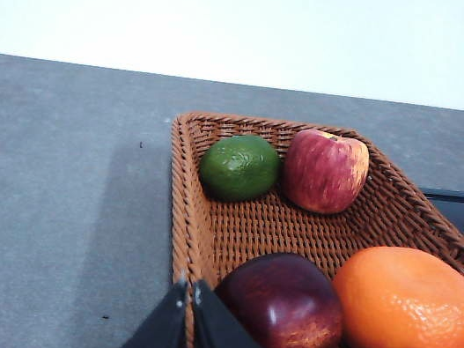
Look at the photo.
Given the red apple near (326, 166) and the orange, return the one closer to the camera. orange
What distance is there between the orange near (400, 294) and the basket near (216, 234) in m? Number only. 0.145
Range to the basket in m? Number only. 0.323
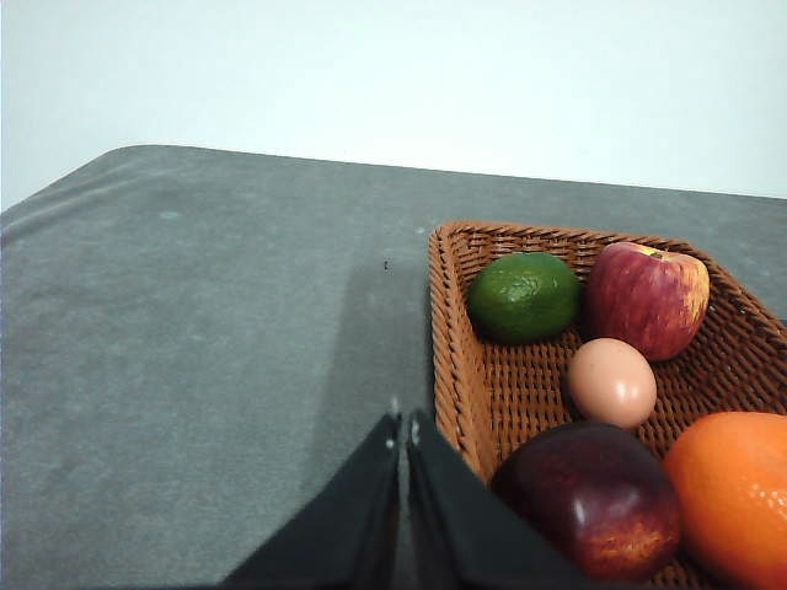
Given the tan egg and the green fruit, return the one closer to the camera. tan egg
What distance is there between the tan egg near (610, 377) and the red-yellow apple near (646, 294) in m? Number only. 0.069
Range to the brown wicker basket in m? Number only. 0.321
